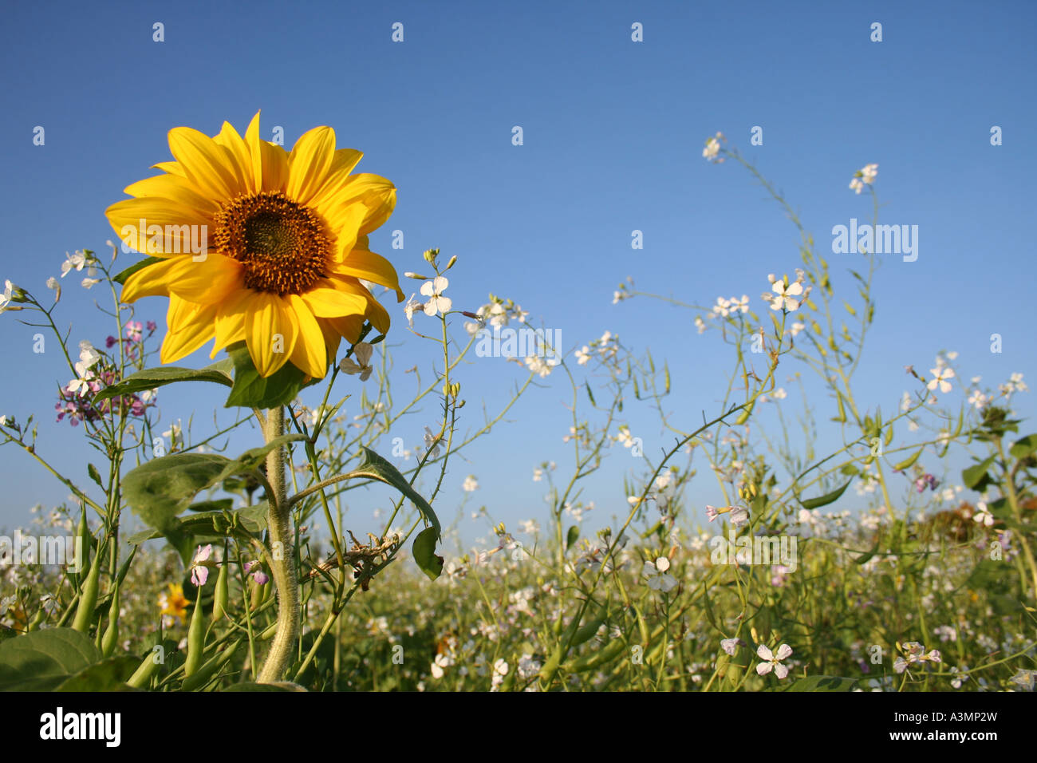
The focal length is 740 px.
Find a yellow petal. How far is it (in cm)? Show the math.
Pixel: (168, 222)
Edges: (104, 215), (208, 235)
Span in pixels = √((208 - 104)² + (235 - 215)²) = 106 px
Actual span ≈ 5.5 cm
Depth = focal length × actual span / span in pixels = 740 × 5.5 / 106 = 38.4 cm
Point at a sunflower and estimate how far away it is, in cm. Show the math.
Pixel: (259, 245)
Edges: (108, 207), (398, 285)
Span in pixels = √((398 - 108)² + (285 - 207)²) = 300 px
Actual span ≈ 16.3 cm
Depth = focal length × actual span / span in pixels = 740 × 16.3 / 300 = 40.2 cm
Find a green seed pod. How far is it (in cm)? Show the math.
Pixel: (88, 598)
Edges: (80, 632), (99, 553)
Span in pixels = √((99 - 80)² + (632 - 553)²) = 81 px
Actual span ≈ 4.3 cm
Depth = focal length × actual span / span in pixels = 740 × 4.3 / 81 = 39.3 cm
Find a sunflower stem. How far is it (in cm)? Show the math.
Pixel: (281, 555)
Edges: (277, 406), (283, 676)
Span in pixels = √((283 - 277)² + (676 - 406)²) = 270 px
Actual span ≈ 12.7 cm
Depth = focal length × actual span / span in pixels = 740 × 12.7 / 270 = 34.8 cm
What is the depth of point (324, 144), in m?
0.42
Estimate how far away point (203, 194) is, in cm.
41.1
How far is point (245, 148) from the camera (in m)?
0.42
